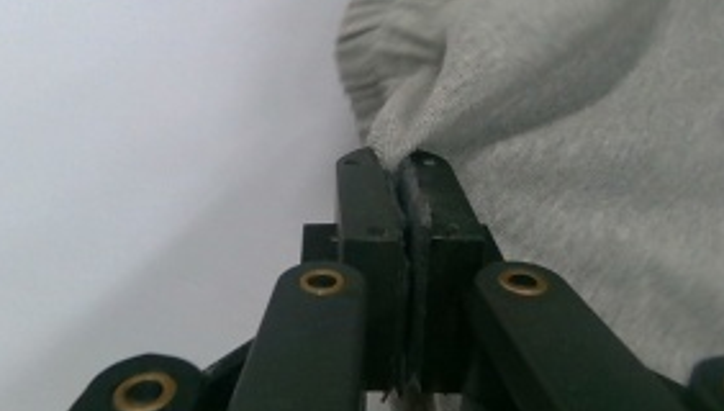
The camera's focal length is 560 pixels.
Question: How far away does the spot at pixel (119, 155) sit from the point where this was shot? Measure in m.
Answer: 0.194

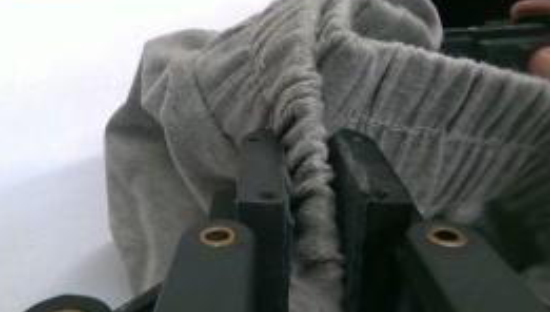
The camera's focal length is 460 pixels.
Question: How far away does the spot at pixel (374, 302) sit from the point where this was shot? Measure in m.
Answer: 0.084

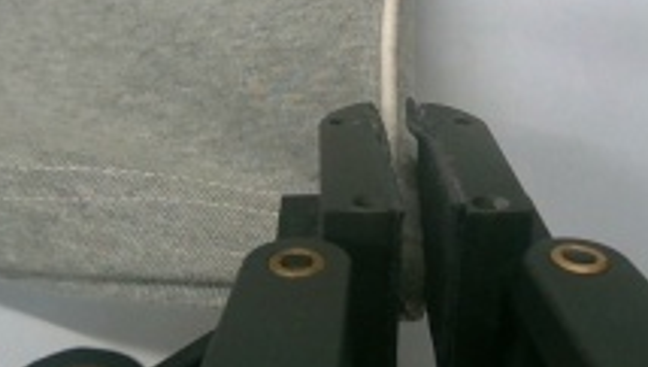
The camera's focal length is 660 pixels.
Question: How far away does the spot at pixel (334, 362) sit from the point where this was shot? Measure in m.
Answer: 0.062

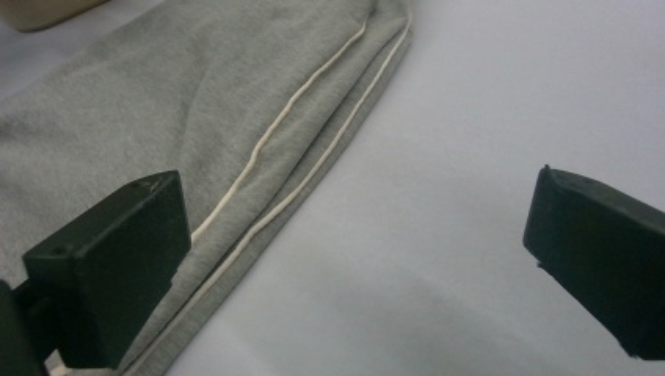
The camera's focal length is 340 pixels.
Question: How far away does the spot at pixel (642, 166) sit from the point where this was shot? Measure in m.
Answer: 0.155

